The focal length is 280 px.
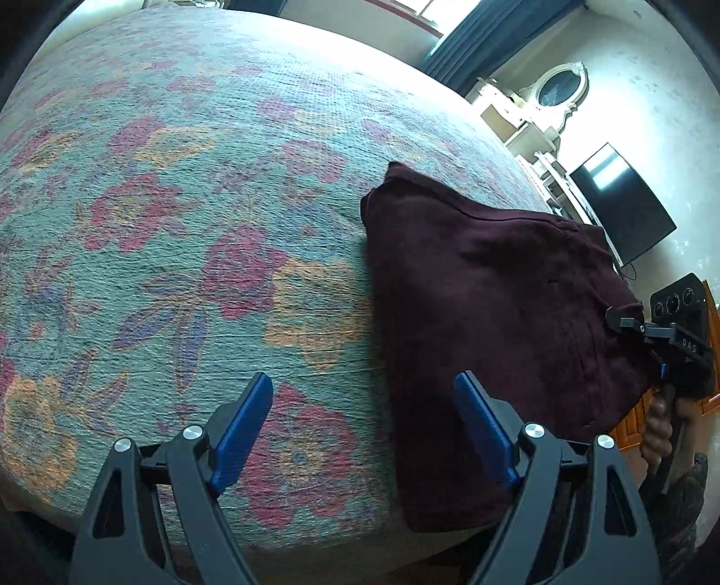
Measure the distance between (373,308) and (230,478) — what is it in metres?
0.146

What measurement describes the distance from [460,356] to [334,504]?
0.360 feet

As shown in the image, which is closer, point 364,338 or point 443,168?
point 364,338

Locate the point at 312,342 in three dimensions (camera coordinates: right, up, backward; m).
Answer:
(-0.029, -0.022, -0.158)

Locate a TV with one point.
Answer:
(626, 203)

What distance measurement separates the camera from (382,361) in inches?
6.94

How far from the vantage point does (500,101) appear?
175.0cm

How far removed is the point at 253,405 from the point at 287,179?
0.185 meters

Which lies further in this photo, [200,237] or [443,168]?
[443,168]

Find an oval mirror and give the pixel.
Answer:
[558,90]

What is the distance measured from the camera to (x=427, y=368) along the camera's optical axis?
149 millimetres

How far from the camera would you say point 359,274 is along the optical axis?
200 mm

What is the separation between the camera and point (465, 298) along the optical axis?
0.172 meters

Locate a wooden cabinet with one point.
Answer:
[711,401]

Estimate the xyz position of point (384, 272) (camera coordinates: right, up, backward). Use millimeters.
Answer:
(14, 21, -176)

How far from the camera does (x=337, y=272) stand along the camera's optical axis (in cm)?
19.0

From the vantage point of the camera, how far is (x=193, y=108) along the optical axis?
7.76 inches

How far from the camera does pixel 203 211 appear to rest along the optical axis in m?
0.157

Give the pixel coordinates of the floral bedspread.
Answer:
[189, 234]

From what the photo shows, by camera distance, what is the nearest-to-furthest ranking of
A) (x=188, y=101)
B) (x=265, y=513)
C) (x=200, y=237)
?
1. (x=265, y=513)
2. (x=200, y=237)
3. (x=188, y=101)

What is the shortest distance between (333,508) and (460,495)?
72 millimetres
